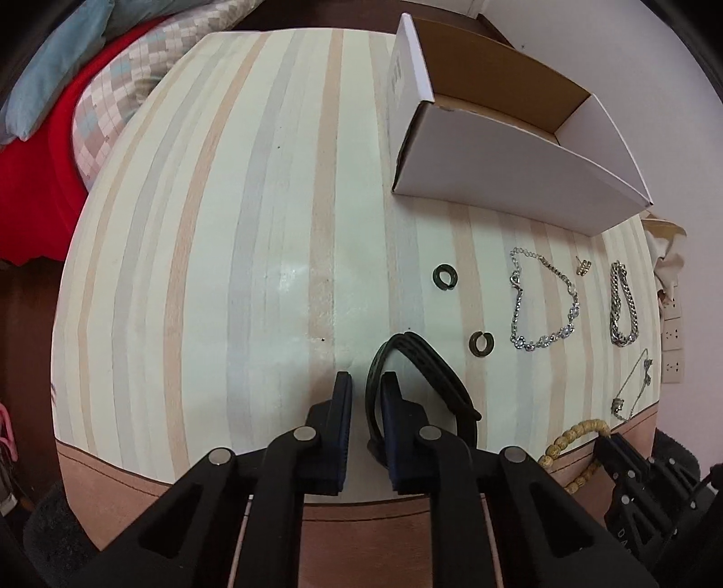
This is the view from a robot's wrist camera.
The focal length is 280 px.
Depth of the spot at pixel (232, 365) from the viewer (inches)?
4.9 in.

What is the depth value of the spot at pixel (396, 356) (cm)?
13.5 cm.

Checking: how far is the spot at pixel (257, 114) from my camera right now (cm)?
15.5 cm.

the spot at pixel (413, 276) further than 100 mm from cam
Yes.

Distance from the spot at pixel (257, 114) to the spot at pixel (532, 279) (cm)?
22.2 cm.

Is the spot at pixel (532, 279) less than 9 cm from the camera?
No.

